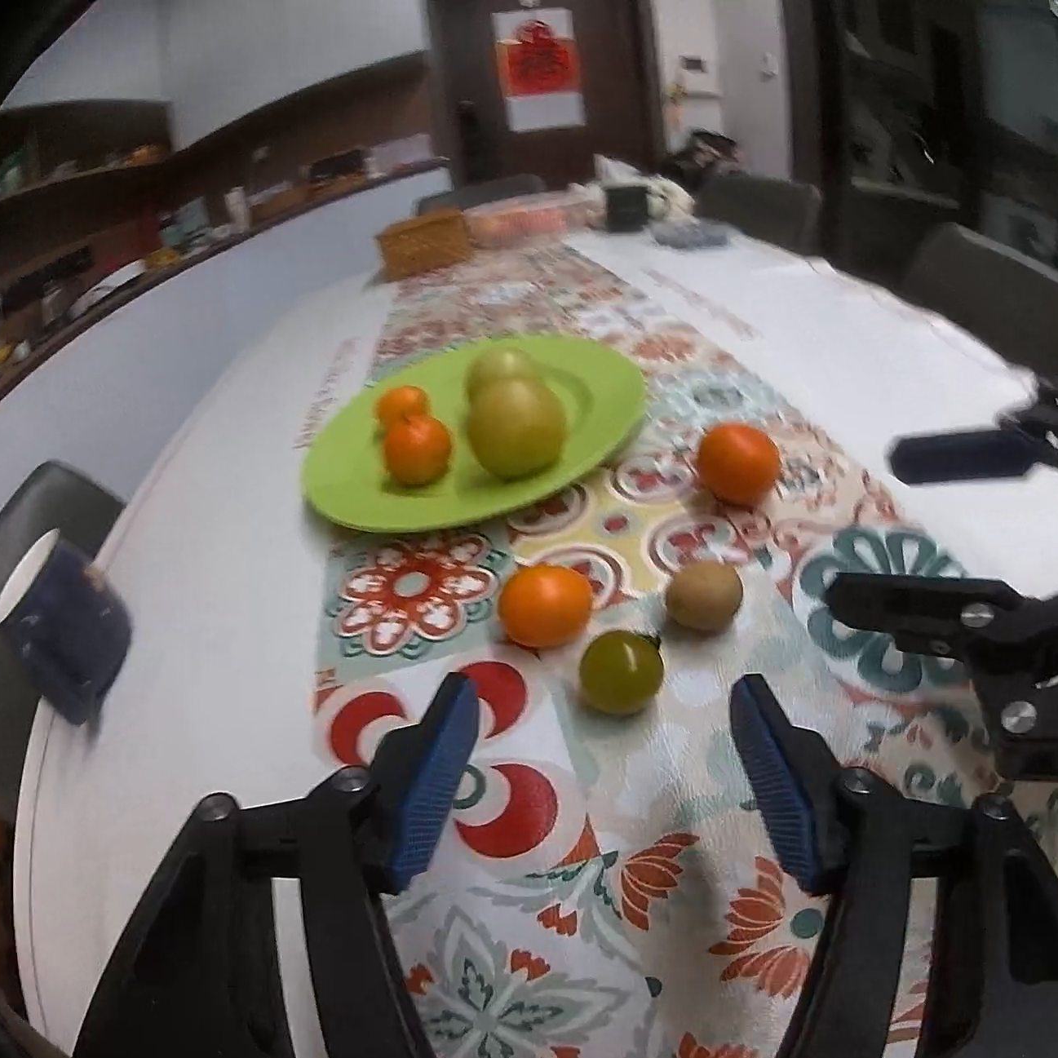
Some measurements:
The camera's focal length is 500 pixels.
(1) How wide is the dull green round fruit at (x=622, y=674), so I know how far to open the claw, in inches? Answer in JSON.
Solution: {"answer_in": 1.1}
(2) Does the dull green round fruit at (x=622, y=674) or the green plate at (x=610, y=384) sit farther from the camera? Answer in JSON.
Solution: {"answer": "green plate"}
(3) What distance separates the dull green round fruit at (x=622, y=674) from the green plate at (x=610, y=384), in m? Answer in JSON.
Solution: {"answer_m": 0.202}
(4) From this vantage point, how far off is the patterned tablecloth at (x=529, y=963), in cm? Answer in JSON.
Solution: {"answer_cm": 10.9}
